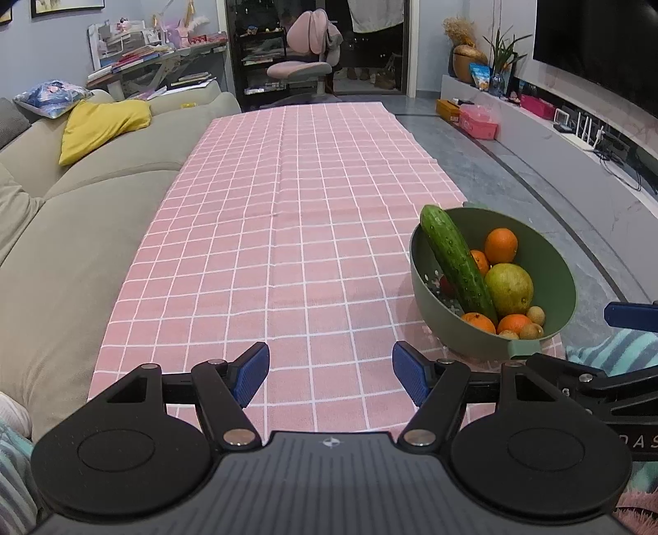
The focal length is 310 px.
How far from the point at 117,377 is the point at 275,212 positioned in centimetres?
34.1

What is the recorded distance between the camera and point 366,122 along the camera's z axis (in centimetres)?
80.7

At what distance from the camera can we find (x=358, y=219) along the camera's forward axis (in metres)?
0.465

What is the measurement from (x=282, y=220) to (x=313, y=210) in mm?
53

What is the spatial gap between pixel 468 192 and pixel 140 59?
1.886m

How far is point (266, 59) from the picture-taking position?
2.156m

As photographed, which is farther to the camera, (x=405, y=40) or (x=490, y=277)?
(x=405, y=40)

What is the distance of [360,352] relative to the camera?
0.304 m

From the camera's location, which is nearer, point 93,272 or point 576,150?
point 93,272

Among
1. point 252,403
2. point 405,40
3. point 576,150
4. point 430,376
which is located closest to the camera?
point 430,376

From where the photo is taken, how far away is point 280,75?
185.0 centimetres

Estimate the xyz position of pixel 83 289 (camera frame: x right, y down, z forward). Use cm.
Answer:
(-41.0, 2.5, 38.1)

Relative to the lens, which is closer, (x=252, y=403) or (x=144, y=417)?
(x=144, y=417)

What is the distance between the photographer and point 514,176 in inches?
55.20

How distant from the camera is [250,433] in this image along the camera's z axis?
0.204ft

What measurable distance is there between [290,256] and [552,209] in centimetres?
140.5

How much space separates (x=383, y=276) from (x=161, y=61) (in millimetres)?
1904

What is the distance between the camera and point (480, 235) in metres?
0.357

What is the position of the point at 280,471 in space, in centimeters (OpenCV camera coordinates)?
(-1.0, 3.9, 5.1)

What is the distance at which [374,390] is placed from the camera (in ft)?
0.896

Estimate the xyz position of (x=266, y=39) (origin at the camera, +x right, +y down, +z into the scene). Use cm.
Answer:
(-57.8, -206.3, 206.5)

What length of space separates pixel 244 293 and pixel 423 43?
299.0 centimetres

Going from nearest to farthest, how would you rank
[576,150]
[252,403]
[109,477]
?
[109,477] < [252,403] < [576,150]
